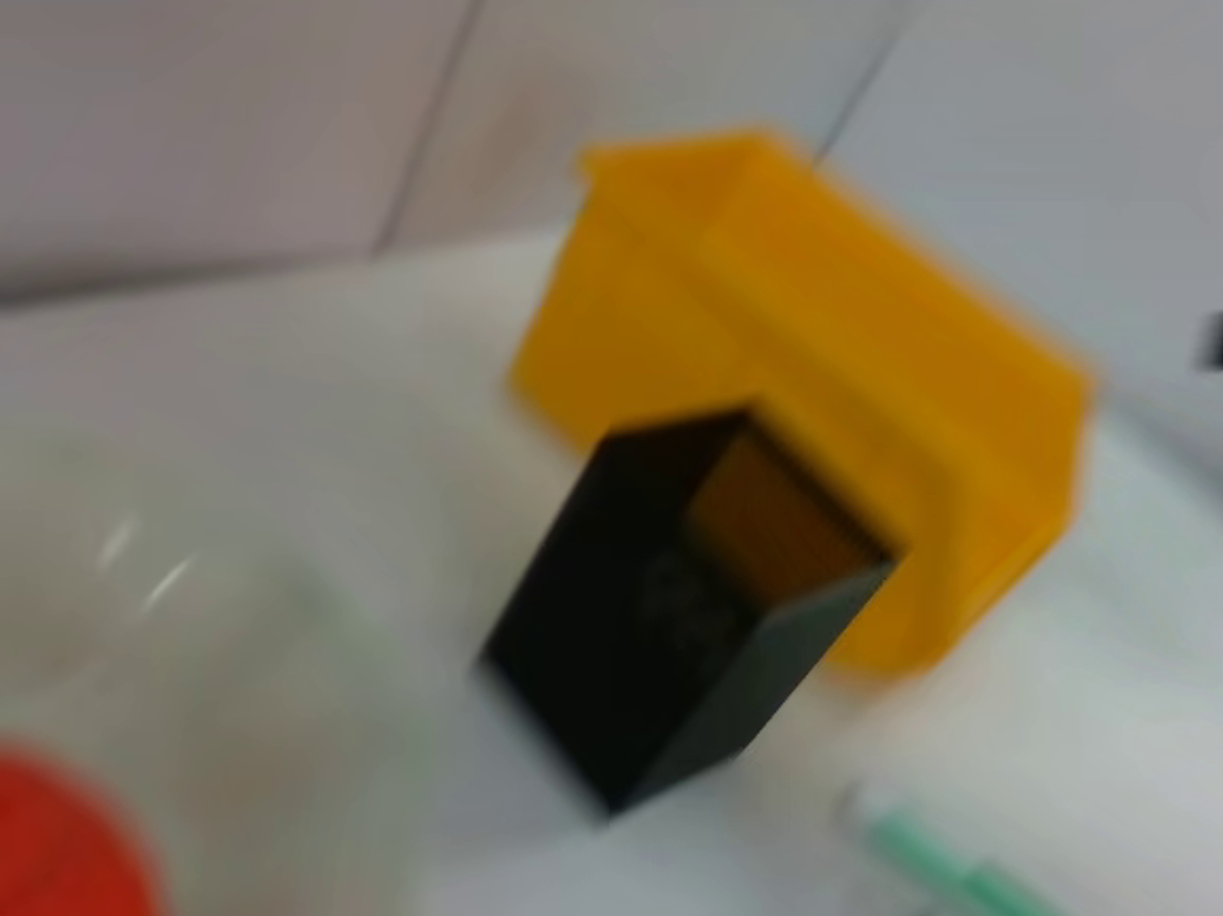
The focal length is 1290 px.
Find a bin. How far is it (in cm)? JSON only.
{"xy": [847, 309], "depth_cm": 58.1}
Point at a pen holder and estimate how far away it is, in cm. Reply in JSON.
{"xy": [678, 606], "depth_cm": 36.0}
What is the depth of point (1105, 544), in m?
0.667
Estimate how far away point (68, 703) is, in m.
0.338
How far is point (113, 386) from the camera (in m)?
0.434
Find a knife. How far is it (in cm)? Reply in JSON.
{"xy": [995, 900], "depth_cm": 43.6}
